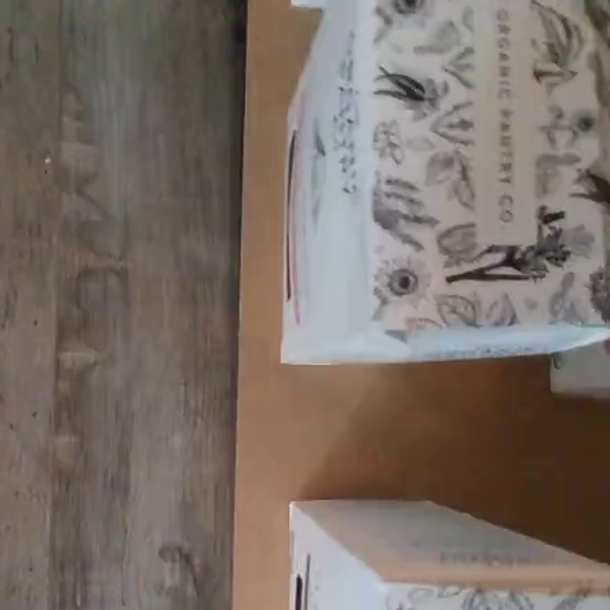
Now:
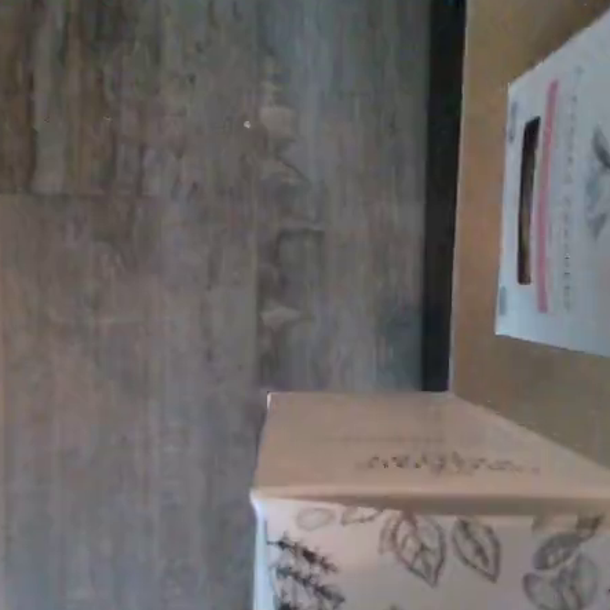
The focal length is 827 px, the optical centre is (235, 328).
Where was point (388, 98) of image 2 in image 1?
[193, 137]
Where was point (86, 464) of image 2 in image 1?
out of view
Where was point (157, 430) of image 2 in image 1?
out of view
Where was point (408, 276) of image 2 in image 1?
[217, 315]
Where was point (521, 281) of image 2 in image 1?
[289, 291]
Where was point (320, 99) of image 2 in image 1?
[123, 137]
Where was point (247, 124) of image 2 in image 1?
[47, 159]
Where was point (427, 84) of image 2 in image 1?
[232, 124]
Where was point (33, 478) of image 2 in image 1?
out of view
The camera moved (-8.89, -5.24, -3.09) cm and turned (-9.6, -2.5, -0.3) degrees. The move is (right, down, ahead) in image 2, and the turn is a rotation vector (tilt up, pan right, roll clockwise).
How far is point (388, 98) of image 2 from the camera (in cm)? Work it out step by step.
Same point in image 1: (193, 137)
Lens distortion: small
Corrected for the turn = (193, 137) rotated by (9.6, 2.5, 0.3) degrees = (229, -16)
Disparity in x = 229 - 388 = -159 px
Pixels from centre = 229 - 235 = -6 px
Depth = (focal length · move right - pixels from centre · move ahead) / disparity = (827 · (-8.89) - (-6) · (-3.09)) / (-159) = (-7352.03 - 18.54) / (-159) = -7370.57 / (-159) = 46.4 cm
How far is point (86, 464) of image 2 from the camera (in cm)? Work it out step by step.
Same point in image 1: out of view, so can't triangulate
Depth by eye ≈ 47.6 cm
